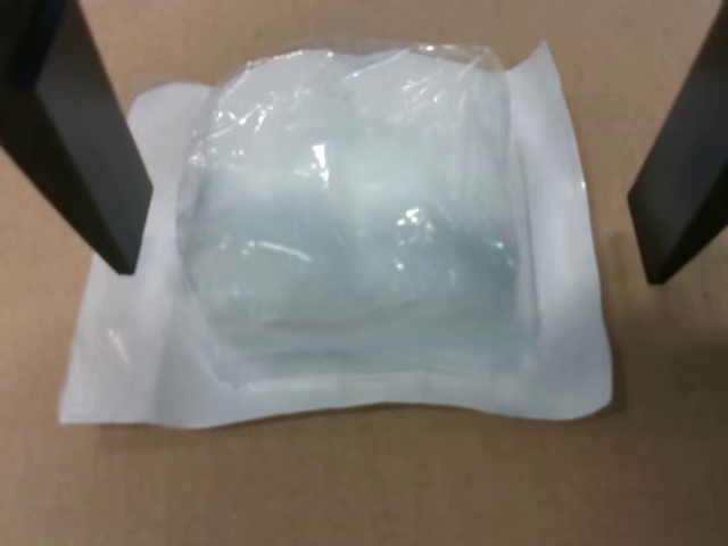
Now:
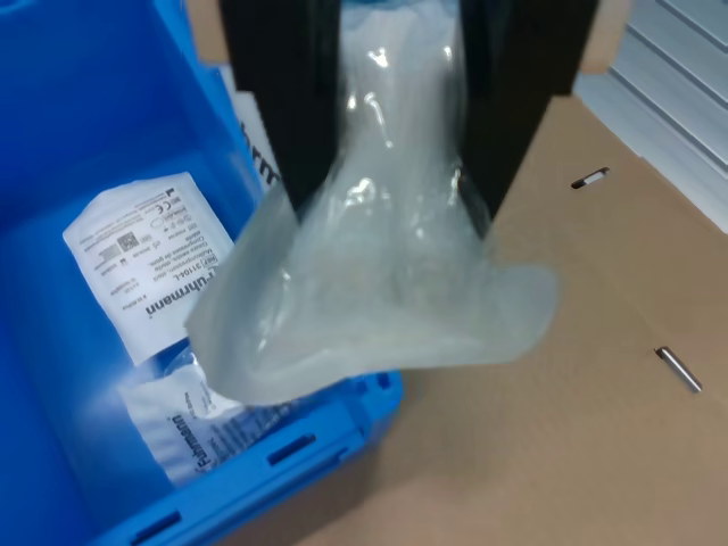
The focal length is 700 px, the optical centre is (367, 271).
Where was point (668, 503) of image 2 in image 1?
out of view
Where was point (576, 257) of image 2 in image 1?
out of view
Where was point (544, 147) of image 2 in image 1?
out of view
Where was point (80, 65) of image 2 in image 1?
out of view
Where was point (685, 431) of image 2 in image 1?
out of view
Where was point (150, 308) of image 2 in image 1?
out of view
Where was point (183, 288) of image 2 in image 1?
out of view
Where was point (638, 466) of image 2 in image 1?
out of view
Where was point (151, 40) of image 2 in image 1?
out of view
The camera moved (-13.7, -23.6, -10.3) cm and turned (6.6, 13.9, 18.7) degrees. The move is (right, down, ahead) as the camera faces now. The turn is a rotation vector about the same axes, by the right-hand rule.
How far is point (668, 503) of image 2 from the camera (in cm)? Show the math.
In image 1: out of view, so can't triangulate
Depth: about 32.4 cm
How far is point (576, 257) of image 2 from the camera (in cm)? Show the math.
In image 1: out of view, so can't triangulate
Depth: about 40.1 cm
